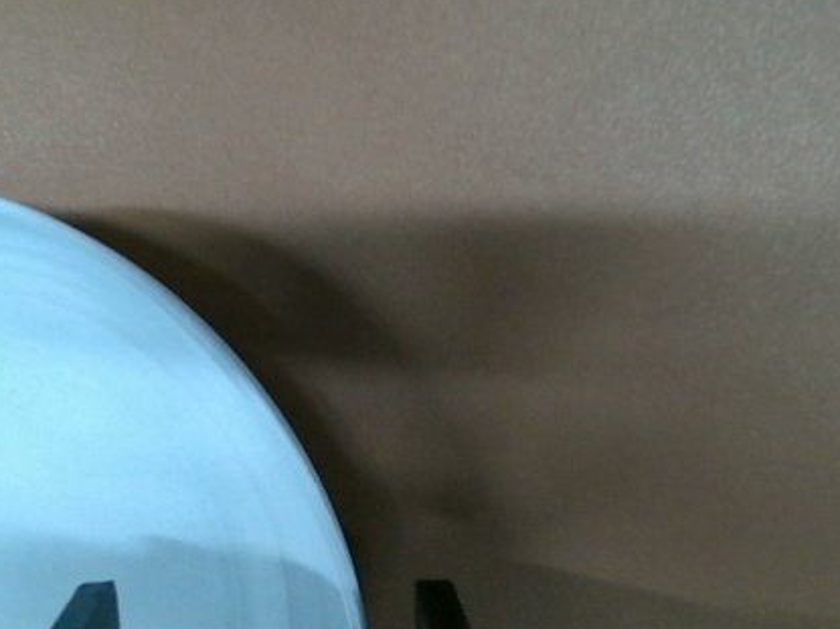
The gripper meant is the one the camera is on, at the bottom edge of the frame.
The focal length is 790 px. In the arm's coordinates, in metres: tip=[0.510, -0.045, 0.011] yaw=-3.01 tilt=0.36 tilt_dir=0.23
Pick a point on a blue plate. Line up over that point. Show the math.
Blue plate: at (7, 490)
Spot straight below the gripper: (289, 587)
Error right in the picture ≈ -0.080 m
Error up in the picture ≈ 0.013 m
Picture right, in the arm's axes = (cos(yaw), sin(yaw)) = (cos(-3.01), sin(-3.01)) = (-0.991, -0.131)
Picture up, in the arm's axes = (-sin(yaw), cos(yaw)) = (0.131, -0.991)
Move = error right × picture right + error up × picture up = -0.080 × (-0.991, -0.131) + 0.013 × (0.131, -0.991) = (0.081, -0.002) m
Target = tip + move = (0.510, -0.045) + (0.081, -0.002) = (0.591, -0.047) m
Length of the move = √(0.081² + (-0.002)²) = 0.081 m
Already lined up (within 0.02 m)? 0.081 ≥ 0.02, so no
